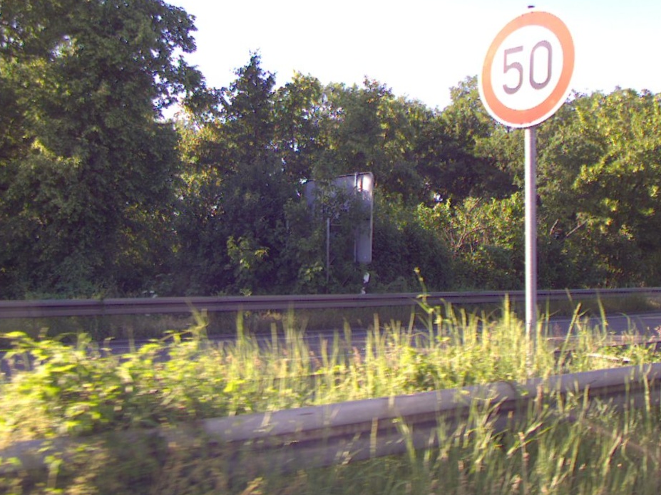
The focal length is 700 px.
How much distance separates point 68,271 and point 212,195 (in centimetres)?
449

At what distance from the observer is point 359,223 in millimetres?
17815

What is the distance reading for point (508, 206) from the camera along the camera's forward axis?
1199 inches

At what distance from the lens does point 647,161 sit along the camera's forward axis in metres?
30.8

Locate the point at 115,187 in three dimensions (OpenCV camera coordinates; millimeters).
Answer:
(-6519, -1751, 20634)

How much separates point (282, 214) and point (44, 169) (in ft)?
23.5

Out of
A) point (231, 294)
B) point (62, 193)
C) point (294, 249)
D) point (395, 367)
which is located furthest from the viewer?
point (62, 193)

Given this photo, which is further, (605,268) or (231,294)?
(605,268)

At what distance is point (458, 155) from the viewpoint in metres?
58.0

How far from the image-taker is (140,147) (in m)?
21.6

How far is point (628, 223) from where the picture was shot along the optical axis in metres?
30.6

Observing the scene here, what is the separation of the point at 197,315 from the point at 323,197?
4712mm

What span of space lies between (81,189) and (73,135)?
1554mm

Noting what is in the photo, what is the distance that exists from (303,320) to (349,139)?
90.9ft

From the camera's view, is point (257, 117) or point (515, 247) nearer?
point (515, 247)

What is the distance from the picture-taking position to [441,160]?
2348 inches

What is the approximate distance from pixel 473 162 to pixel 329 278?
4360 centimetres

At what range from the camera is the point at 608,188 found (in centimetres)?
3386

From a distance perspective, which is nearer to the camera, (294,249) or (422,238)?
(294,249)

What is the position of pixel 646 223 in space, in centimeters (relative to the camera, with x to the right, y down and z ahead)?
(1388, -101, 3286)

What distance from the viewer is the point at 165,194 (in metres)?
21.1

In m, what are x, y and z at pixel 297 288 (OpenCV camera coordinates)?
(-0.85, 0.99, 17.56)

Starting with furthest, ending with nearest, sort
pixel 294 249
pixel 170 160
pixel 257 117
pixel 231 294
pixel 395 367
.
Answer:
pixel 257 117 > pixel 170 160 > pixel 294 249 > pixel 231 294 > pixel 395 367
